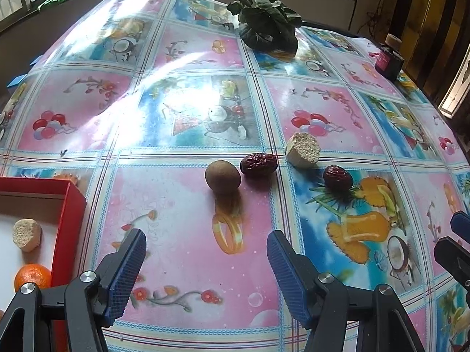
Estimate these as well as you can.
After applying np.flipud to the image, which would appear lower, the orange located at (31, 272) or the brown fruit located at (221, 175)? the brown fruit
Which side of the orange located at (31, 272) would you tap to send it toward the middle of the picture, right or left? left
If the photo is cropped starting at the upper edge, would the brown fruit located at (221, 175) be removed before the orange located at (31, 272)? yes
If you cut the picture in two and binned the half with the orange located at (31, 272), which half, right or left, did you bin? left
